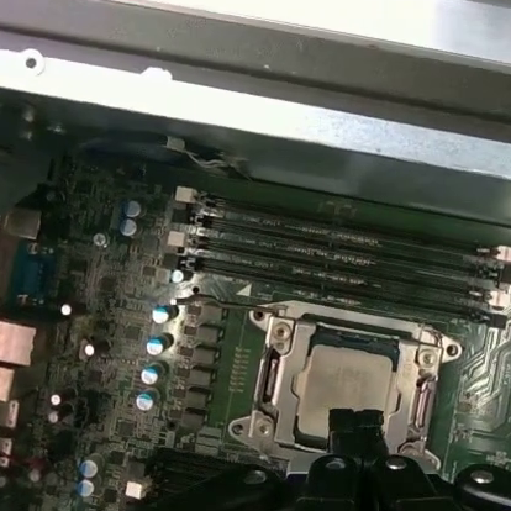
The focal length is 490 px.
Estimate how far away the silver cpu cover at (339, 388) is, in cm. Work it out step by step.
Physical span ≈ 8.2 cm
Opposite edges: (259, 374), (431, 406)
Span in pixels = √((431 - 259)² + (406 - 374)²) = 175 px
Distance = focal length · physical span / span in pixels = 490 · 8.2 / 175 = 23.0 cm
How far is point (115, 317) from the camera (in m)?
0.23
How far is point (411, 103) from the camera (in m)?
0.09
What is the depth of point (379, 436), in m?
0.14
